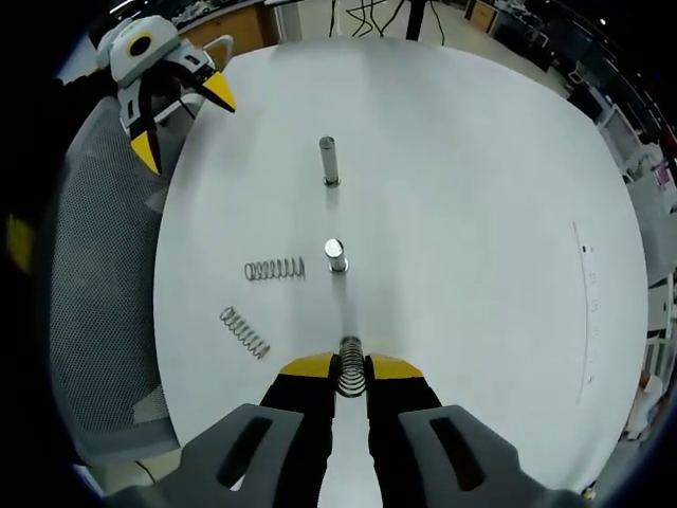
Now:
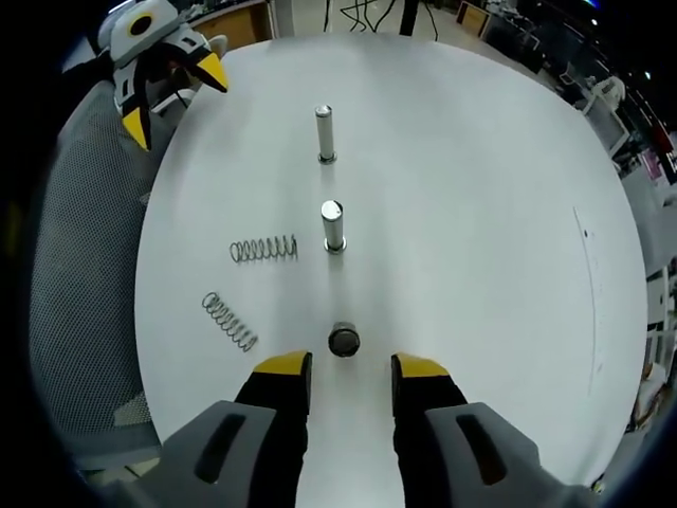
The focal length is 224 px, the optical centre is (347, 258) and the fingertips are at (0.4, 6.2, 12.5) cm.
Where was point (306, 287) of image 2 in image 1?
[313, 303]
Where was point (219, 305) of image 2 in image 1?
[235, 318]
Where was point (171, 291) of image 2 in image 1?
[189, 304]
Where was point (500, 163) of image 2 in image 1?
[500, 179]
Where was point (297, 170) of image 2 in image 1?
[304, 192]
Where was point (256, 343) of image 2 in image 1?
[268, 351]
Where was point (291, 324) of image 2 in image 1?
[301, 334]
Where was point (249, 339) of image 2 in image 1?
[262, 348]
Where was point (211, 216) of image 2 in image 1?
[224, 235]
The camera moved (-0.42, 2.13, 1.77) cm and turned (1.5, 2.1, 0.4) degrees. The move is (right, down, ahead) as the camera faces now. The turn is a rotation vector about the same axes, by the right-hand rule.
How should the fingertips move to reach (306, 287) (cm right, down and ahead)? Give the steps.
Match in image 1: (313, 303)
Lens distortion: small
Corrected for the turn = (313, 303) rotated by (-1.5, -2.1, -0.4) degrees = (305, 310)
Shift in y = 310 − 287 = 23 px
Pixels from centre = 310 − 258 = 52 px
Depth = (focal length × move down − pixels from centre × move ahead) ÷ shift = (224 × 2.13 − 52 × 1.77) ÷ 23 = (477.12 − 92.04) ÷ 23 = 385.08 ÷ 23 = 16.7 cm
Right of the camera = (x − centre x) × depth ÷ focal length = (306 − 347) × 16.7 ÷ 224 = -3.1 cm
Down from the camera = (y − centre y) × depth ÷ focal length = (287 − 258) × 16.7 ÷ 224 = 2.2 cm
From the fingertips = (right, down, depth) − fingertips = (-3.1, 2.2, 16.7) − (0.4, 6.2, 12.5) = (-3.5, -4.0, 4.2) cm
Is that point where the fingertips would close? no
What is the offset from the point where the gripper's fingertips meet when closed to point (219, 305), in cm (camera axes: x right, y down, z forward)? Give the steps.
Match in image 1: (235, 318)
Lens distortion: too large to triangulate
Estimated depth ≈ 15.5 cm
Right of the camera ≈ -10.1 cm
Down from the camera ≈ 3.7 cm
From the fingertips = (right, down, depth) − fingertips = (-10.1, 3.7, 15.5) − (0.4, 6.2, 12.5) = (-10.5, -2.5, 3.0) cm
Is that point where the fingertips would close? no
